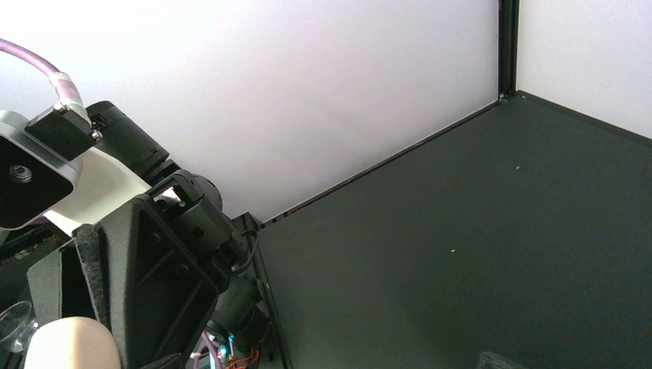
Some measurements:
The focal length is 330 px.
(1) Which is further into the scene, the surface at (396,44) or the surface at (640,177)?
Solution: It would be the surface at (396,44).
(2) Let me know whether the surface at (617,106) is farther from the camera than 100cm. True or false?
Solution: False.
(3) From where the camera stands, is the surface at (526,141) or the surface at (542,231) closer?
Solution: That would be the surface at (542,231).
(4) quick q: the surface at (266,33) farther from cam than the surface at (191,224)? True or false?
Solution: True.
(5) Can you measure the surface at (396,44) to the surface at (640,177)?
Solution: Estimated: 48cm.
